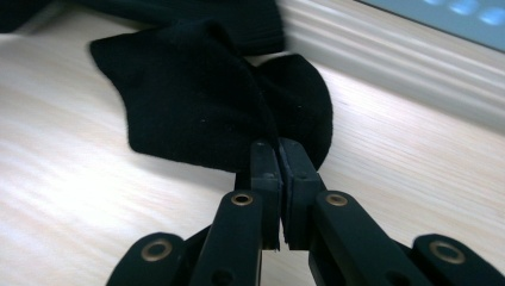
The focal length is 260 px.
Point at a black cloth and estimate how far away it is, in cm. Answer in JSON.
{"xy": [207, 103], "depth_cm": 12.7}
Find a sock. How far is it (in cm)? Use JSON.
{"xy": [248, 17], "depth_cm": 15.5}
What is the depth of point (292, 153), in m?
0.094
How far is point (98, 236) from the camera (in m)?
0.139
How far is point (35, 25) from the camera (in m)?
0.158
